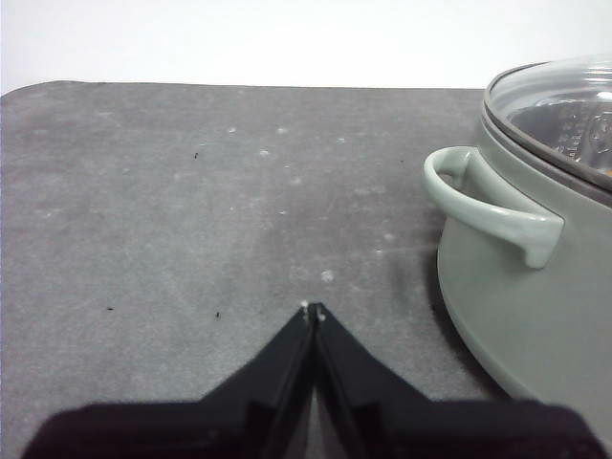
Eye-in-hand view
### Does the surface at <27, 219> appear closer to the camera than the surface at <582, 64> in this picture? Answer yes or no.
No

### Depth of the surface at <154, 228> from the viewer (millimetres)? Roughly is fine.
379 millimeters

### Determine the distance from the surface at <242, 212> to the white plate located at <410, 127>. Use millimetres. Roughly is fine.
This image doesn't seem to have a white plate in it.

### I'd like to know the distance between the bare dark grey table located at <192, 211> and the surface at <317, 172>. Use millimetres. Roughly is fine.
143 millimeters

